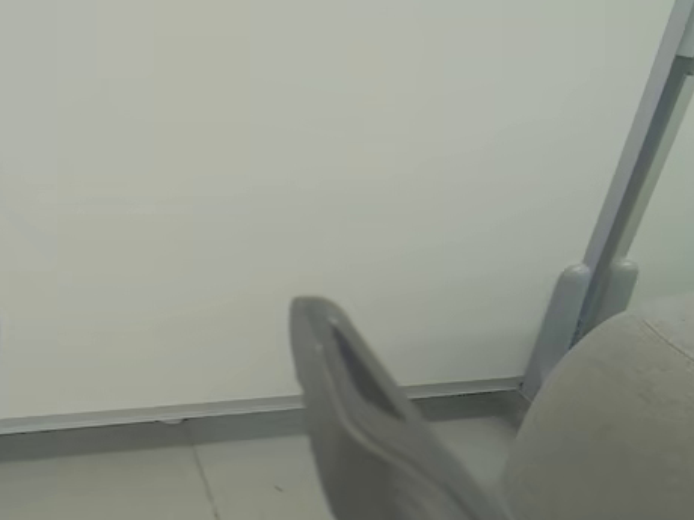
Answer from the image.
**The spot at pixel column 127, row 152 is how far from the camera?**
66.4 centimetres

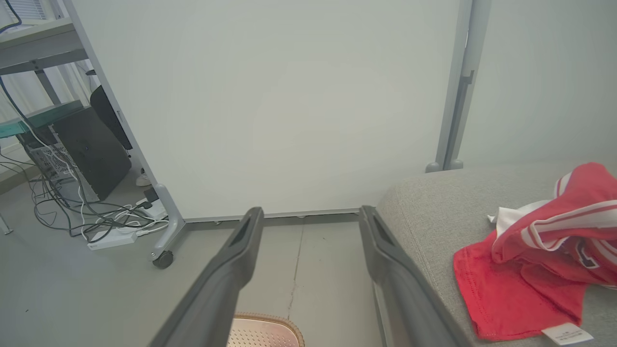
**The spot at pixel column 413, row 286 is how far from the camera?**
6.7 centimetres

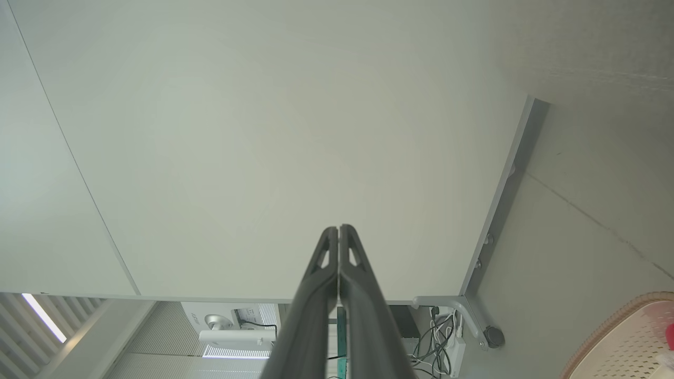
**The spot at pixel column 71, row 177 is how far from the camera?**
67.8 centimetres

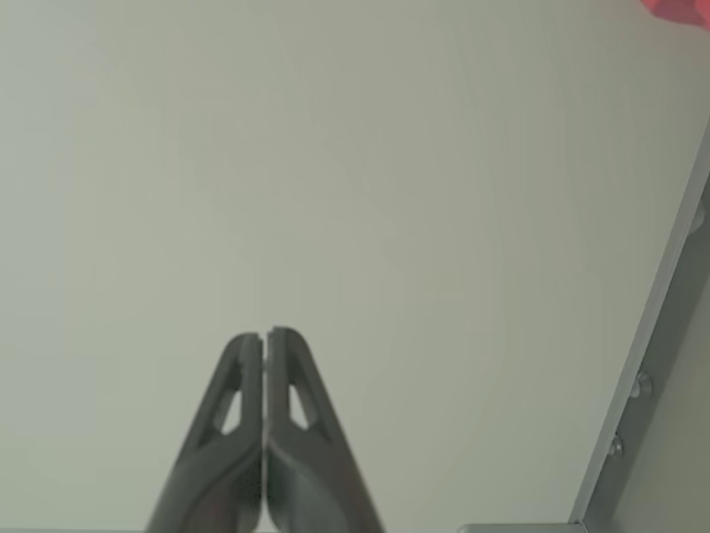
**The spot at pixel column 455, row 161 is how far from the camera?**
69.7 centimetres

